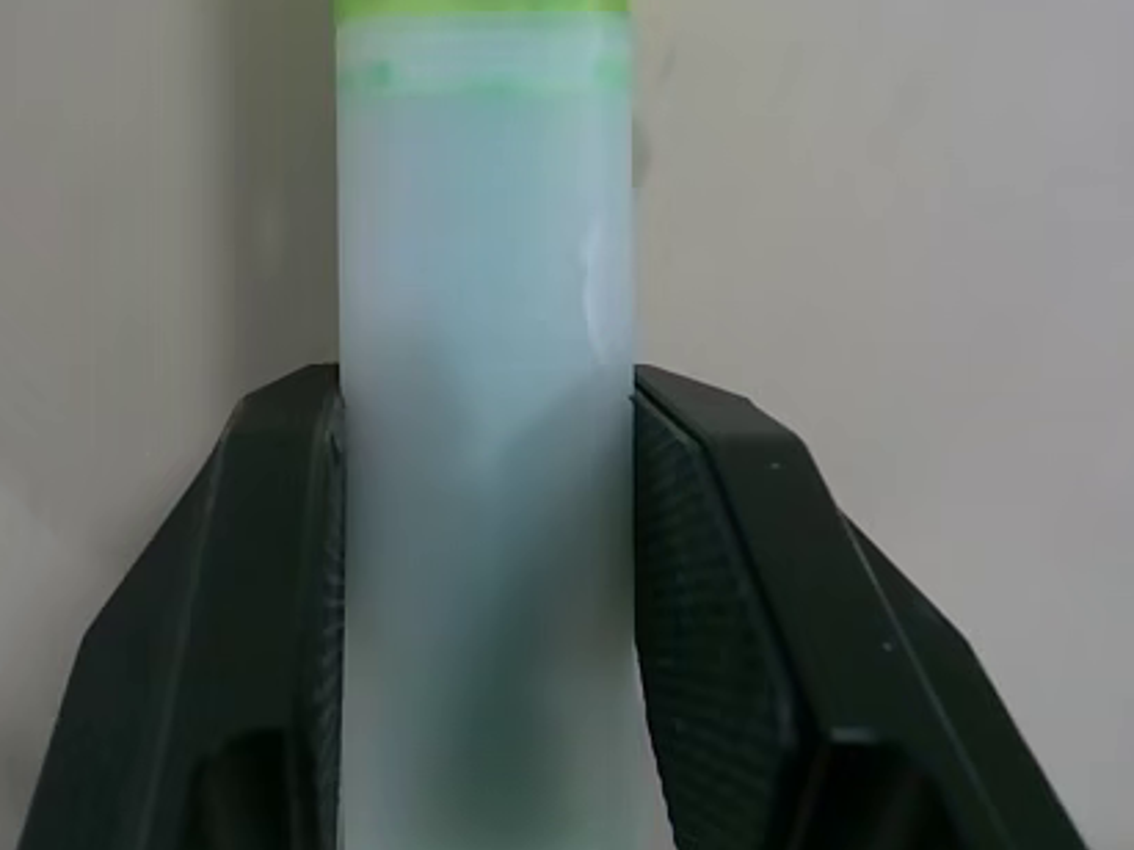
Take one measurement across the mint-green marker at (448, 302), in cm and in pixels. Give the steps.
Physical size ≈ 2.3 cm
Opposite edges: (344, 304), (631, 301)
Size in pixels = √((631 - 344)² + (304 - 301)²) = 287 px
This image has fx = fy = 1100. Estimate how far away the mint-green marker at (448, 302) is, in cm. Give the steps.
Distance from the camera = focal length × physical size / size in pixels = 1100 × 2.3 / 287 = 8.8 cm
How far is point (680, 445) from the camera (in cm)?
7.6
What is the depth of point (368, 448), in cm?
8.6
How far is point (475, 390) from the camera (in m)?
0.09
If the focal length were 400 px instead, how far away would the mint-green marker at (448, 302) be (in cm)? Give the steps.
Distance from the camera = focal length × physical size / size in pixels = 400 × 2.3 / 287 = 3.2 cm
